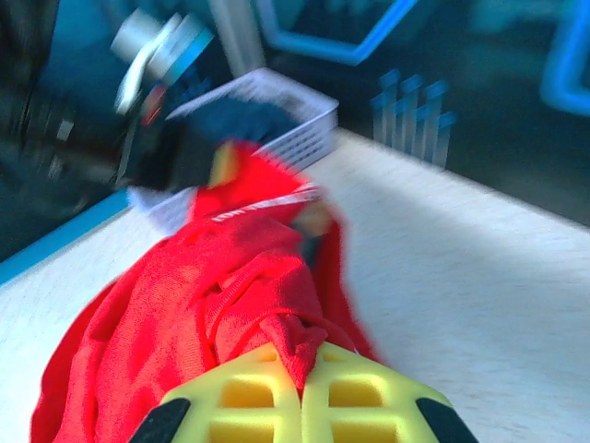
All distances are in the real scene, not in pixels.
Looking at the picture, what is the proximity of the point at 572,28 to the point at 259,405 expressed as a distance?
16.75 inches

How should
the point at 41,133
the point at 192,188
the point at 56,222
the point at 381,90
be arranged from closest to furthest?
the point at 41,133, the point at 192,188, the point at 381,90, the point at 56,222

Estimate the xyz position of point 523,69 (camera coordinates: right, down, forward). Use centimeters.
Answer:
(24.0, -16.5, 37.8)

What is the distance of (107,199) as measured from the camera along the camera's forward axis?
2.209ft

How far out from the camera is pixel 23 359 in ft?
1.492

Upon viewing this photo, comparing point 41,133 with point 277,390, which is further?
point 41,133

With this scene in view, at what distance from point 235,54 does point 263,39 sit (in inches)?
2.59

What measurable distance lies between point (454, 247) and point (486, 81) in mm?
198

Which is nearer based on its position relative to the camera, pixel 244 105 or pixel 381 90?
pixel 381 90

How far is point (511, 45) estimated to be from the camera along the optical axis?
1.226 ft

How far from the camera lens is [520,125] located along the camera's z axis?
415 mm

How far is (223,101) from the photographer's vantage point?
67.9 cm

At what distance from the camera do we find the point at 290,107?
673 mm

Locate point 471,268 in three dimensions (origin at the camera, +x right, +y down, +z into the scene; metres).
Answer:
(0.205, 0.050, 0.421)

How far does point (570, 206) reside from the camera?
1.396 ft

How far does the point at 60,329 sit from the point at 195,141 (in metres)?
0.373

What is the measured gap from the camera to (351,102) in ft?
1.987
